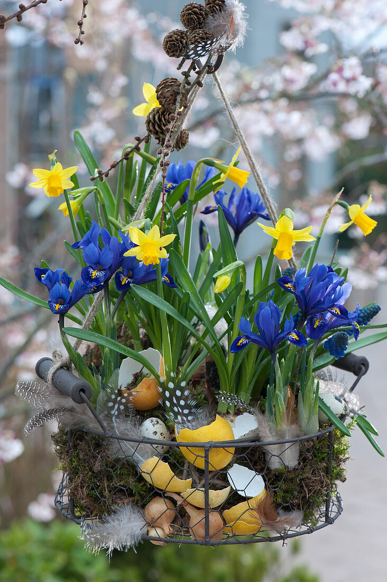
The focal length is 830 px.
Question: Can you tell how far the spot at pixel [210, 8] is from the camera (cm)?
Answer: Roughly 72.6 cm.

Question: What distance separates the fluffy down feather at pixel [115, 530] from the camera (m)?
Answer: Roughly 0.701 m.

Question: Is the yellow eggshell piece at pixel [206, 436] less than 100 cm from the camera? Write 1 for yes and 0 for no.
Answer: 1

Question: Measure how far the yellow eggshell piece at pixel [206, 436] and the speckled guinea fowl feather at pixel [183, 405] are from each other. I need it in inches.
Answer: Roughly 1.8 in.

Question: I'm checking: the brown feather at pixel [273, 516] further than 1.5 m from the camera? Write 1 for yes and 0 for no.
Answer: 0

